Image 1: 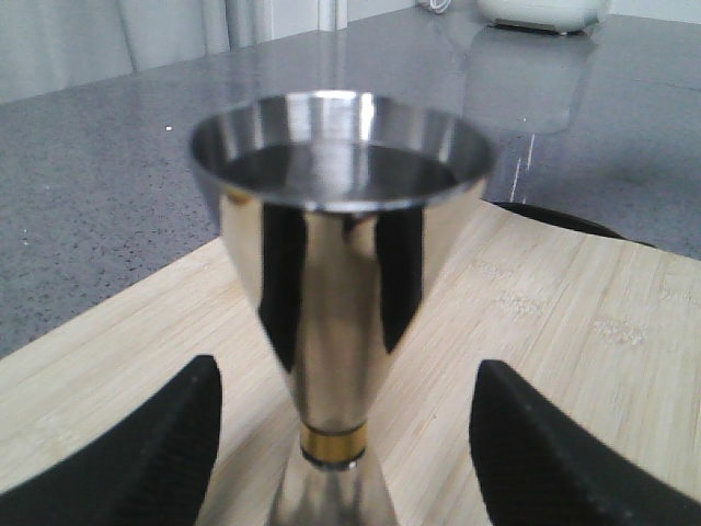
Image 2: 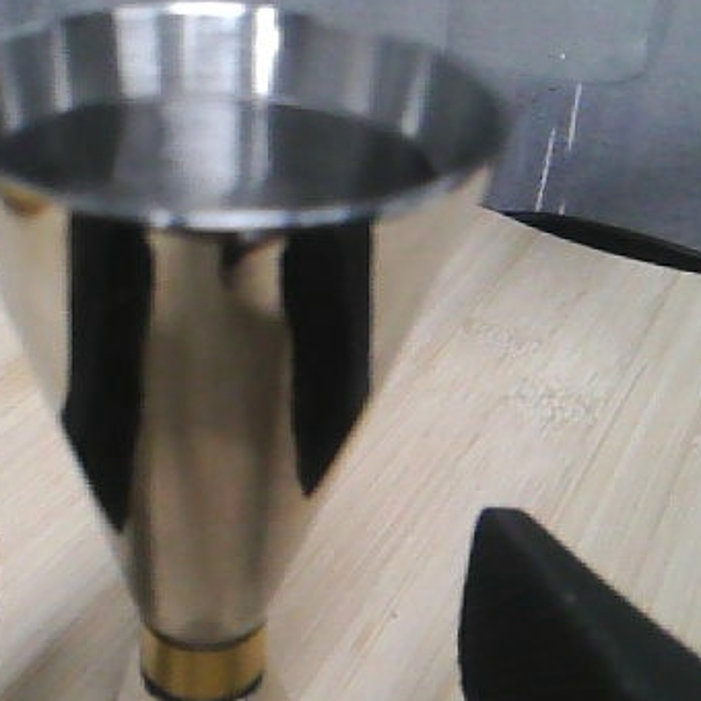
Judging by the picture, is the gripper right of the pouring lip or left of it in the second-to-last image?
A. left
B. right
A
